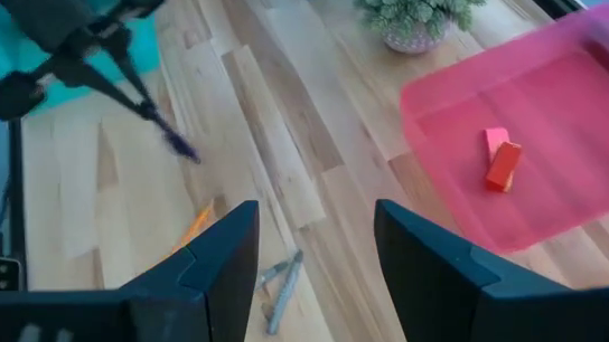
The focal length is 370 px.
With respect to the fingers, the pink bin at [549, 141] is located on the right.
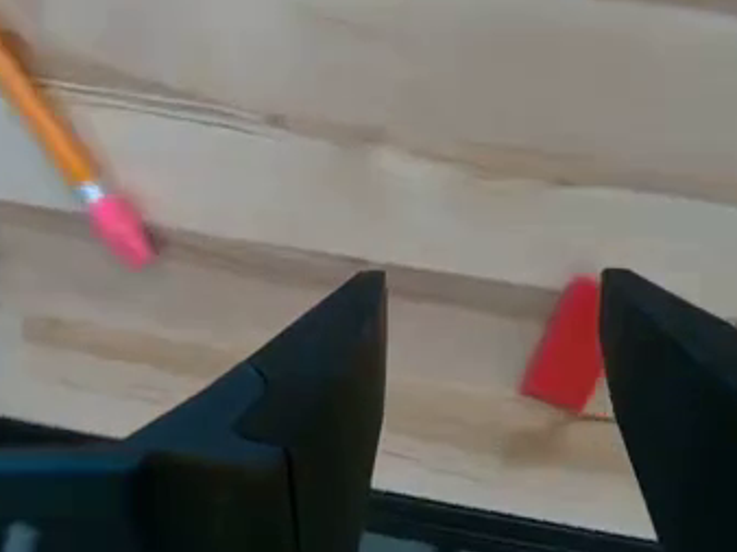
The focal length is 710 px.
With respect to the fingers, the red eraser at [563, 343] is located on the right.
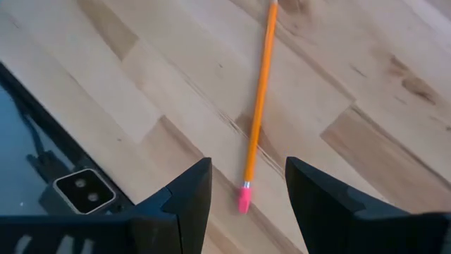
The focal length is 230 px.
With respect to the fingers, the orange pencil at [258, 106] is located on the right.
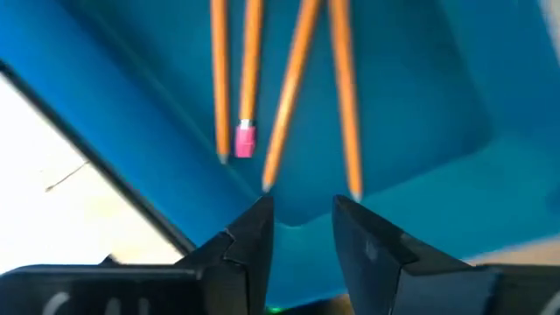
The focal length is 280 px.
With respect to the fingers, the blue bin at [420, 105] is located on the right.
